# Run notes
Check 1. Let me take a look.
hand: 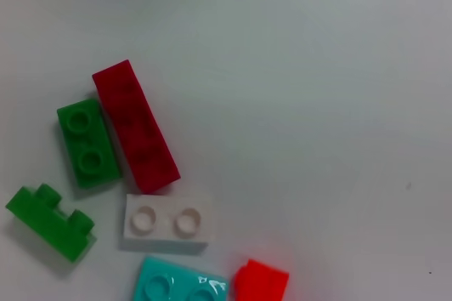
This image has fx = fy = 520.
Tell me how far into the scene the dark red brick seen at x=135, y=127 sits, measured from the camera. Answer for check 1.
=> 18.8 cm
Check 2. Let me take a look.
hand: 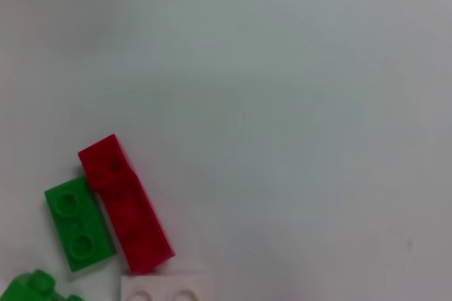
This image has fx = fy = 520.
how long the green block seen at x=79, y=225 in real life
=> 3.0 cm
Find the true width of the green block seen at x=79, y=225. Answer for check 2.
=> 1.7 cm
